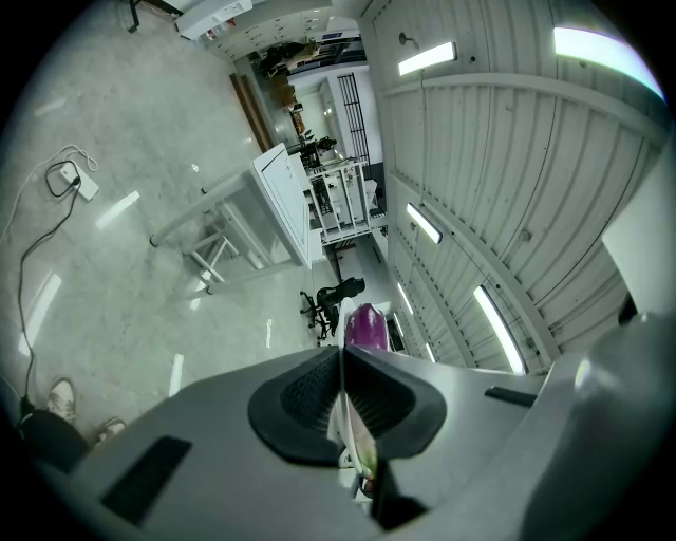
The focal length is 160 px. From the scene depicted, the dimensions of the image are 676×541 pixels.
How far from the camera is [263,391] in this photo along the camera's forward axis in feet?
0.05

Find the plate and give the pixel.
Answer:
(340, 394)

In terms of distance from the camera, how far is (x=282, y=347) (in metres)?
0.31

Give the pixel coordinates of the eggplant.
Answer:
(368, 327)

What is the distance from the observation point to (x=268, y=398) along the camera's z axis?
1.4 centimetres
